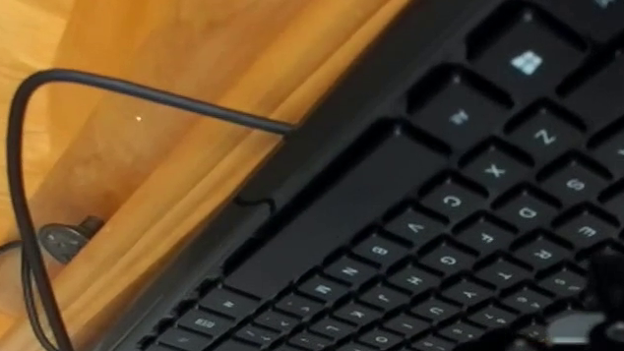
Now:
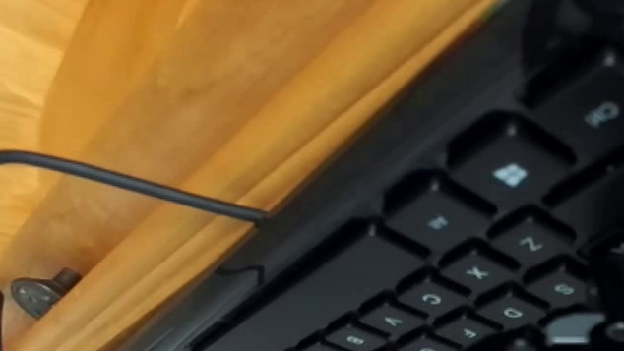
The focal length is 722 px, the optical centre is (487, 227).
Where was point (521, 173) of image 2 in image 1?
[536, 60]
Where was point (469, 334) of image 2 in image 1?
[487, 239]
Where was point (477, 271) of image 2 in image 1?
[495, 169]
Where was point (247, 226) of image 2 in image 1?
[276, 141]
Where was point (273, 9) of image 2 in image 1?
out of view
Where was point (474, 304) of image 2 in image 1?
[491, 207]
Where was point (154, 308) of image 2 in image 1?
[185, 236]
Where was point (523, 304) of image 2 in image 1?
[537, 202]
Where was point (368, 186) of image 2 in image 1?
[391, 87]
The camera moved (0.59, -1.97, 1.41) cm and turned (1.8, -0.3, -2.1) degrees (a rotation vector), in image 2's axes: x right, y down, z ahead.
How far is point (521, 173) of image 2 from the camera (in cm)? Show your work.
Match in image 1: (536, 60)
Lens distortion: small
Corrected for the turn = (536, 60) rotated by (-1.8, 0.3, 2.1) degrees = (545, 86)
Shift in y = 86 - 173 = -87 px
Pixels from centre = 86 - 227 = -141 px
Depth = (focal length × move down - pixels from centre × move ahead) / shift = (722 × (-1.97) - (-141) × 1.41) / (-87) = (-1422.34 - (-198.81)) / (-87) = -1223.53 / (-87) = 14.1 cm
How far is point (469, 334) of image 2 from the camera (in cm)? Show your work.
Match in image 1: (487, 239)
Lens distortion: small
Corrected for the turn = (487, 239) rotated by (-1.8, 0.3, 2.1) degrees = (490, 262)
Shift in y = 262 - 334 = -72 px
Pixels from centre = 262 - 227 = 35 px
Depth = (focal length × move down - pixels from centre × move ahead) / shift = (722 × (-1.97) - 35 × 1.41) / (-72) = (-1422.34 - 49.35) / (-72) = -1471.69 / (-72) = 20.4 cm
